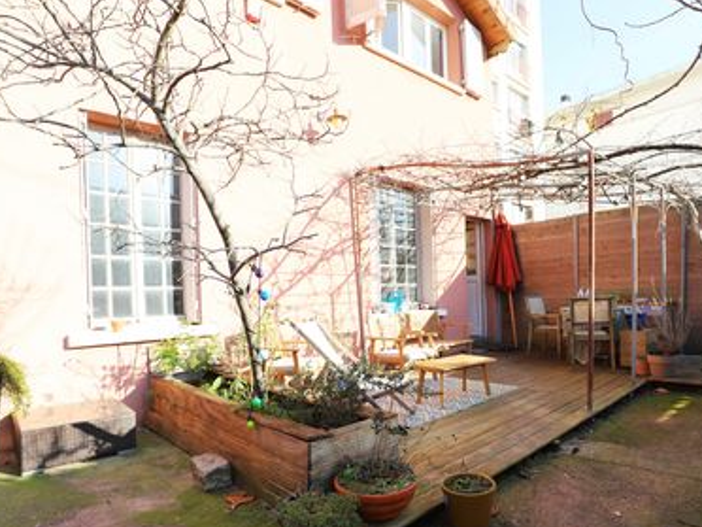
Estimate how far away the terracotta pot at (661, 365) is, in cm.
544.5
